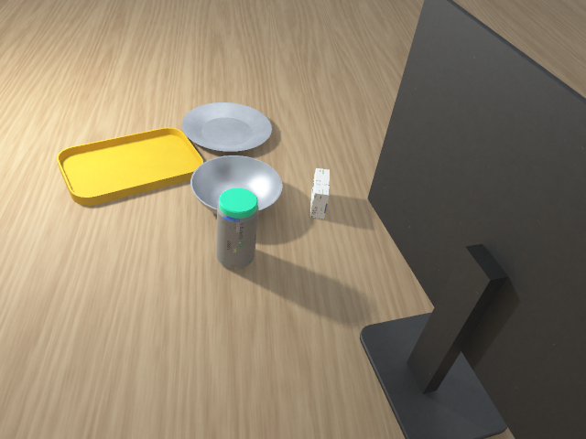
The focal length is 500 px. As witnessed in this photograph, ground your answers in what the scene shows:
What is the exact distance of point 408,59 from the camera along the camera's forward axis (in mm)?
734

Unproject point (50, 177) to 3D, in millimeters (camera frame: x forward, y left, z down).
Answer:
(1038, 504, -87)

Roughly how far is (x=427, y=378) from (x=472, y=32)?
0.484m

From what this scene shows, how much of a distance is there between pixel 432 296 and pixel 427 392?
150mm

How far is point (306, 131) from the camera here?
4.203 ft

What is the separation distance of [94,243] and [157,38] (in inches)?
35.34

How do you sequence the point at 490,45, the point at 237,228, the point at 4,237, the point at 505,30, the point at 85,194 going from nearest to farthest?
the point at 490,45 < the point at 237,228 < the point at 4,237 < the point at 85,194 < the point at 505,30

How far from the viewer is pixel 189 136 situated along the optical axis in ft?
3.838

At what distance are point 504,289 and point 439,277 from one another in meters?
0.133

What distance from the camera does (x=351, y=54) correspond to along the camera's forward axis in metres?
1.654

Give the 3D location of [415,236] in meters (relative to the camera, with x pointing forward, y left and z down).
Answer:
(0.777, -0.190, 0.026)

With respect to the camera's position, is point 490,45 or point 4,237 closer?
point 490,45

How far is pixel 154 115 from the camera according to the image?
1.252 meters

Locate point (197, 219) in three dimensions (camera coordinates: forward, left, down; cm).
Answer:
(99.7, 19.1, 0.1)

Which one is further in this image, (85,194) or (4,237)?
(85,194)

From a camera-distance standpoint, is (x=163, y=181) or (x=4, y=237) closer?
(x=4, y=237)

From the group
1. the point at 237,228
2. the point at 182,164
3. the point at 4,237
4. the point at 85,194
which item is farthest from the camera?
the point at 182,164

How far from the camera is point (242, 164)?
1.083 meters

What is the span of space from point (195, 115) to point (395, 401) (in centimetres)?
83.1

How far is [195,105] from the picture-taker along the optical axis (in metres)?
1.309

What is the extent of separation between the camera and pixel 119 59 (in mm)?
1443

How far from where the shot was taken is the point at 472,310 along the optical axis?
620 millimetres

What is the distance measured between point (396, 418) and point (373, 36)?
4.680ft
